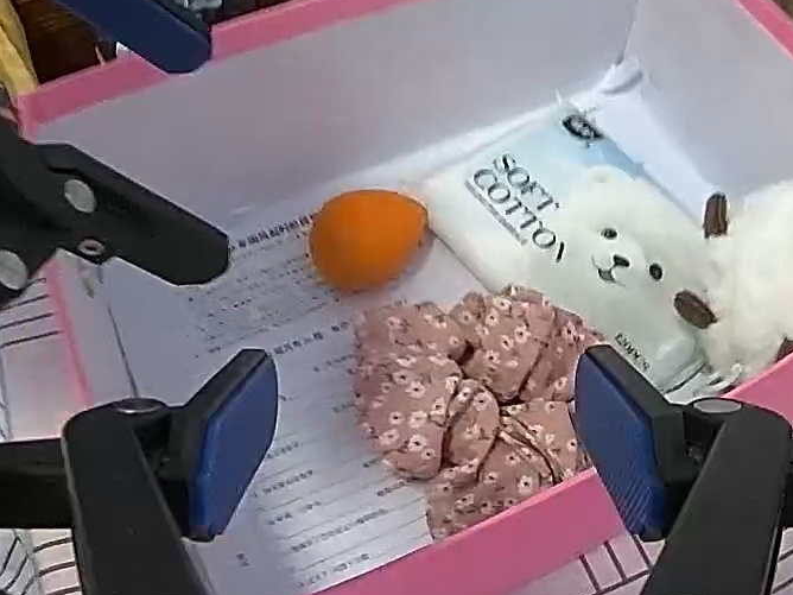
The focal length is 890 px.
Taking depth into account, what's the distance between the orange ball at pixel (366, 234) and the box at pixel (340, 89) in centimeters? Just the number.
6.1
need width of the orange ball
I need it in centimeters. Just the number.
4.6
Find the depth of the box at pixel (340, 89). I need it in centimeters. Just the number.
36.9
